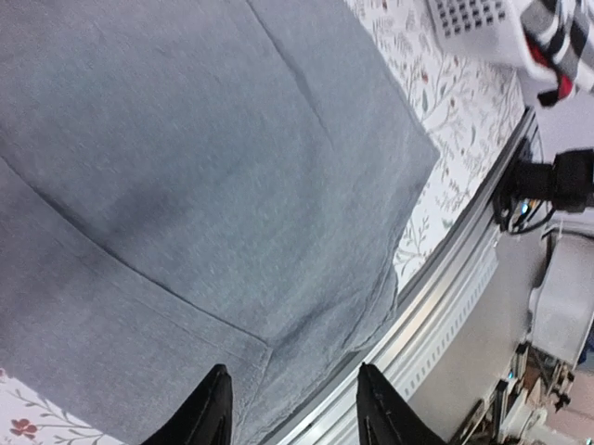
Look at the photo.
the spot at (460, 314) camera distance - 357 millimetres.
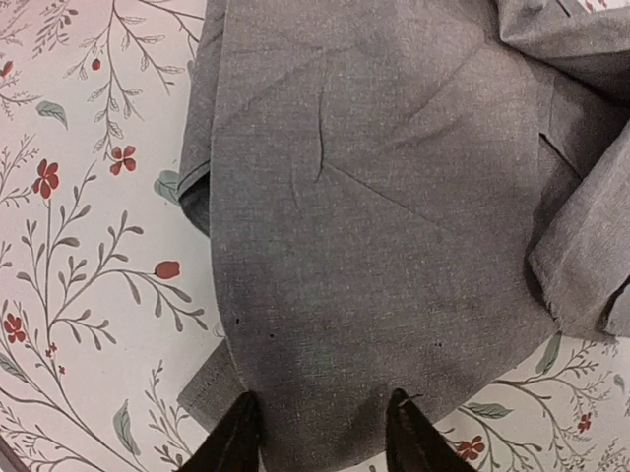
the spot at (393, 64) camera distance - 114 millimetres.
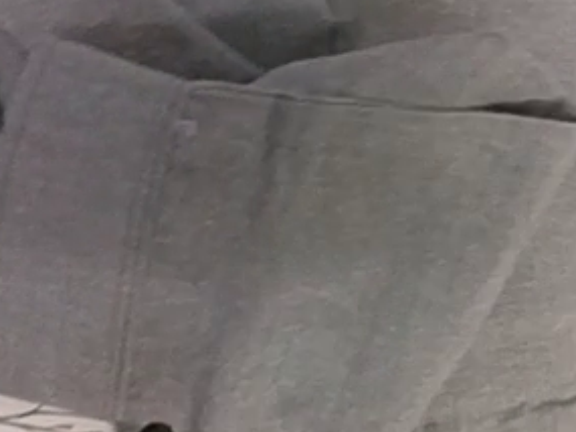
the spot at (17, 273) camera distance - 201 millimetres.
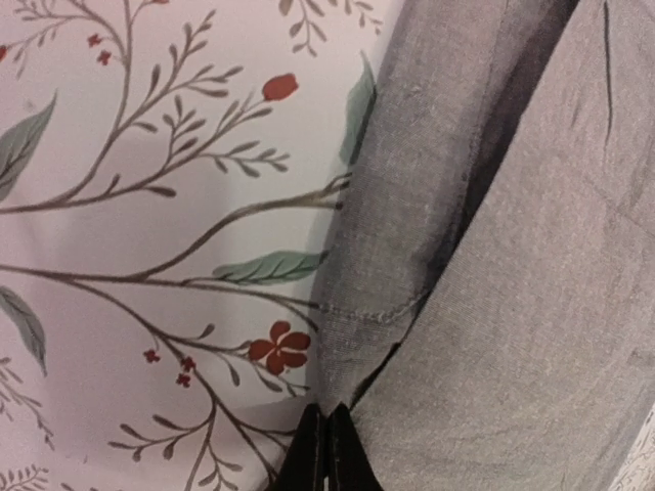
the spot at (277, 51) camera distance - 81 millimetres.
